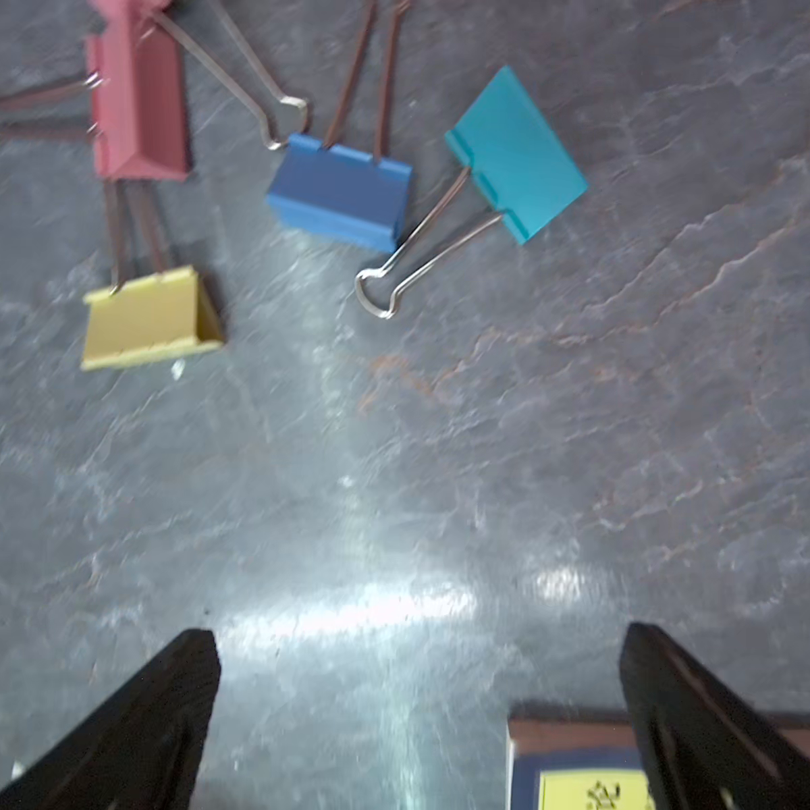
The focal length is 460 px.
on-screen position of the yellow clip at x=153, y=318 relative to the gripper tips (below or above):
above
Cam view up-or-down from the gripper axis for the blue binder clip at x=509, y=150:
up
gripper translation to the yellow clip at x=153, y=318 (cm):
left by 11.0, up by 3.1 and forward by 12.0
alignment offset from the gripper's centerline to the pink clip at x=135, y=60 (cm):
left by 10.7 and up by 11.8
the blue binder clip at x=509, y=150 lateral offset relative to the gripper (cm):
right by 3.4
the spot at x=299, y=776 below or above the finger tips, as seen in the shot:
below
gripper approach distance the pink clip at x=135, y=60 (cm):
14.3
